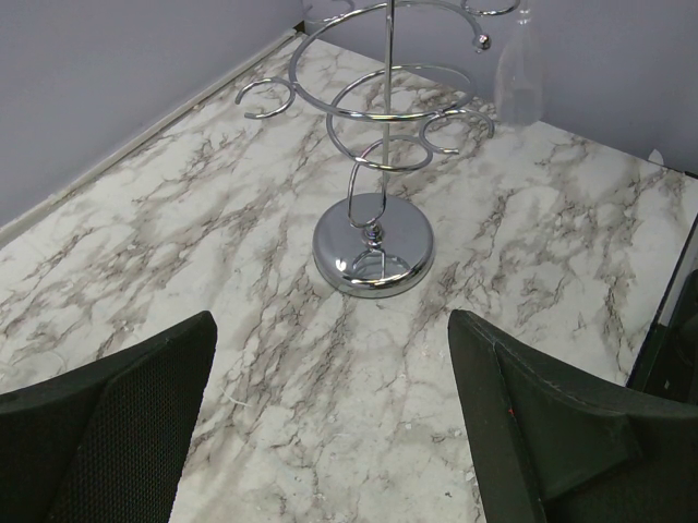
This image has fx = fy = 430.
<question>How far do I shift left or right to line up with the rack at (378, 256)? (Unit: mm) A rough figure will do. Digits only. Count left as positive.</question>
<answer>-39</answer>
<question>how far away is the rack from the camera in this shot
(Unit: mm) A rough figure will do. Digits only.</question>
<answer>496</answer>
